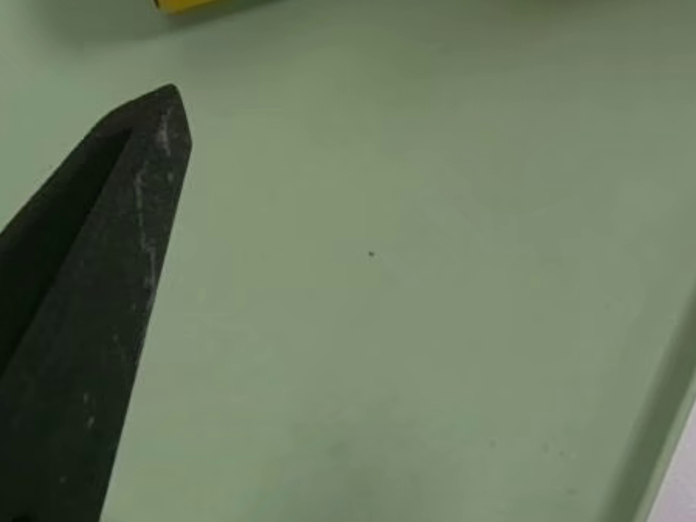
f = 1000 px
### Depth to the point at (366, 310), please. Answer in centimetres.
25.2

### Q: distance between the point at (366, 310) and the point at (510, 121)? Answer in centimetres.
6.4

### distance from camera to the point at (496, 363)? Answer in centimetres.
24.8

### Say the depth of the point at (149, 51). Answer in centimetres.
27.0

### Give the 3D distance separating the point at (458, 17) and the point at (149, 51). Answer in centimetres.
8.3

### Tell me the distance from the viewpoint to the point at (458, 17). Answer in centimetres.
27.1

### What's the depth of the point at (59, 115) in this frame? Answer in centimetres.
26.6

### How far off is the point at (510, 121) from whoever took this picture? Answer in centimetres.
26.4

